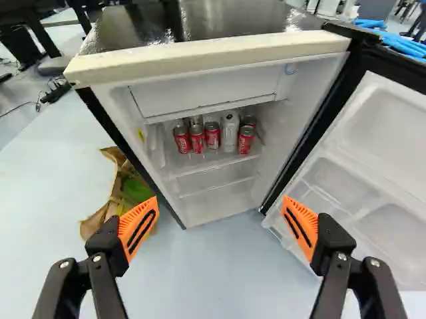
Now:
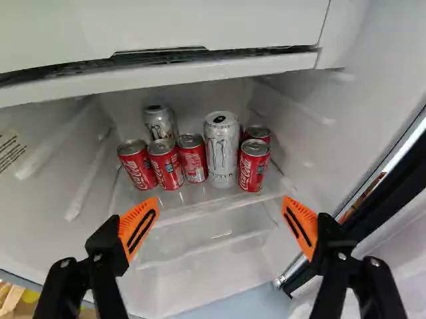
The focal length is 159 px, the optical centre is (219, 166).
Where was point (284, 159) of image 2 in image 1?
[263, 135]
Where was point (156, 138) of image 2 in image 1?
[192, 124]
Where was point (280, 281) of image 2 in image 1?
[260, 208]
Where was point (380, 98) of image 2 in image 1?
[297, 116]
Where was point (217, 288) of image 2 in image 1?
[222, 211]
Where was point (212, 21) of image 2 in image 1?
[232, 93]
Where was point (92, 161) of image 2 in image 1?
[160, 138]
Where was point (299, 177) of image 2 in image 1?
[270, 146]
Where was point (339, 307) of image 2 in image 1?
on the gripper
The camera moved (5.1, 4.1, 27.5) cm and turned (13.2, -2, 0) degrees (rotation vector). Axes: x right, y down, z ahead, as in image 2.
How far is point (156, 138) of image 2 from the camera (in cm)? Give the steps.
In image 1: (192, 124)
Lens distortion: small
Corrected for the turn = (192, 124) rotated by (-13.2, 2, 0) degrees = (198, 162)
Parallax in x = 198 - 156 = 42 px
Pixels from centre = 198 - 219 = -21 px
Depth = (focal length * move right - pixels from centre * move ahead) / parallax = (159 * 5.1 - (-21) * 27.5) / 42 = (810.9 - (-577.5)) / 42 = 1388.4 / 42 = 33.1 cm
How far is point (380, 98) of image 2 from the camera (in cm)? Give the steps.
In image 1: (297, 116)
Lens distortion: too large to triangulate
Depth by eye ≈ 17.0 cm
